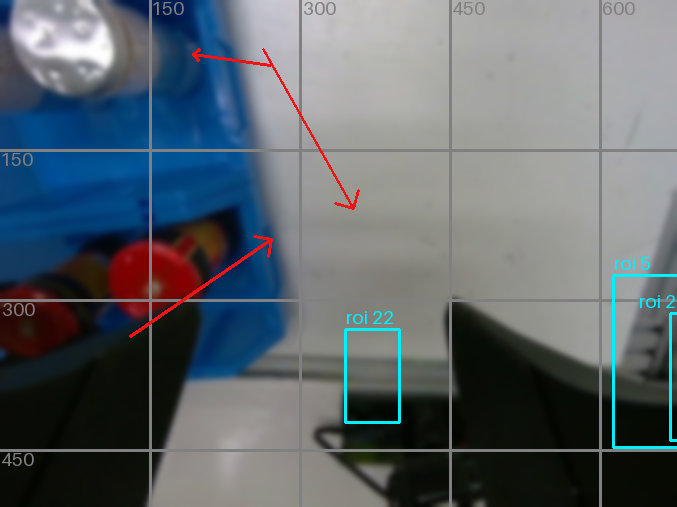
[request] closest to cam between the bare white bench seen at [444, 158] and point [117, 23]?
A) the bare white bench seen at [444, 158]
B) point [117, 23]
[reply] B
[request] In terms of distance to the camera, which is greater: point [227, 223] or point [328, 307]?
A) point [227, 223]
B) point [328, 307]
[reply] B
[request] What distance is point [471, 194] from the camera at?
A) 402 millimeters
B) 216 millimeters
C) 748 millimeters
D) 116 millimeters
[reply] A
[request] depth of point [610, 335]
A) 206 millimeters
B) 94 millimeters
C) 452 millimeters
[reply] C
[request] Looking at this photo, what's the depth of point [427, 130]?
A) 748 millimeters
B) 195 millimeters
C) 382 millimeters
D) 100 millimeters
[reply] C
